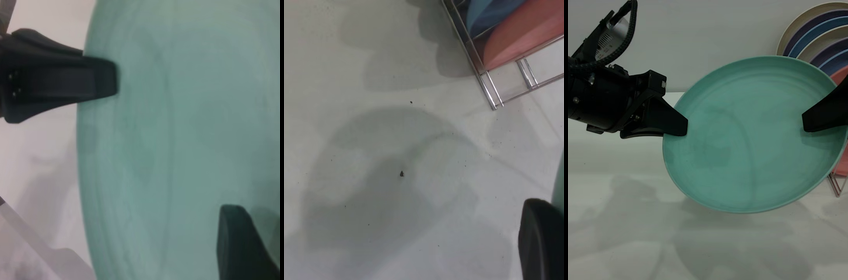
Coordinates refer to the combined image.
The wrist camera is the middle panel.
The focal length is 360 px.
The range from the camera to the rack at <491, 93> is 37.7 centimeters.
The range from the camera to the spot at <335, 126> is 25.1 centimeters.
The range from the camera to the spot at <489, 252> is 32.2 centimeters.
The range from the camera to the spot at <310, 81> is 24.6 centimeters.
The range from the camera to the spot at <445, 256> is 28.9 centimeters.
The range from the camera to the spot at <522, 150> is 39.1 centimeters.
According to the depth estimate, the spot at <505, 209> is 35.1 centimeters from the camera.
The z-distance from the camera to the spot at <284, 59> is 23.8 centimeters.
